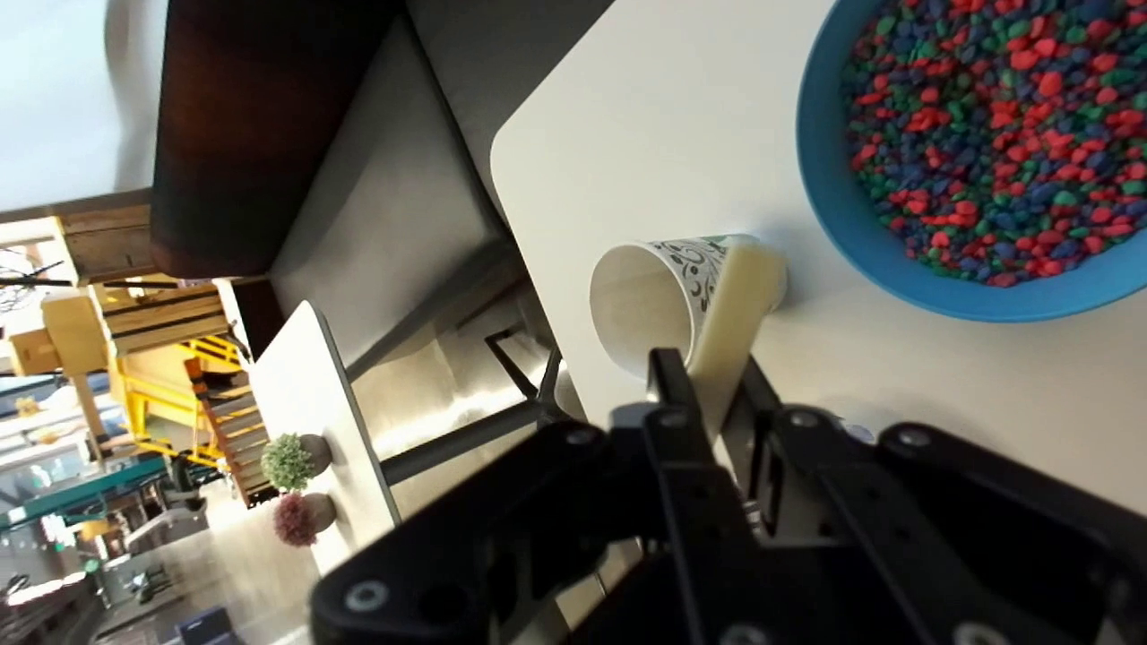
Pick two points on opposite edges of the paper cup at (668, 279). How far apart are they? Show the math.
True size ≈ 9.4 cm
Edges: (610, 355), (701, 237)
Size in pixels = √((701 - 610)² + (355 - 237)²) = 149 px
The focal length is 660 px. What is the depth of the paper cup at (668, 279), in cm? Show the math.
Depth = focal length × true size / size in pixels = 660 × 9.4 / 149 = 41.6 cm
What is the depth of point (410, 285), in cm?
149.1
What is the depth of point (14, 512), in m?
4.395
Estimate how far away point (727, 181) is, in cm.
45.6
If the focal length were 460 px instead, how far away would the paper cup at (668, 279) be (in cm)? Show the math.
Depth = focal length × true size / size in pixels = 460 × 9.4 / 149 = 29.0 cm
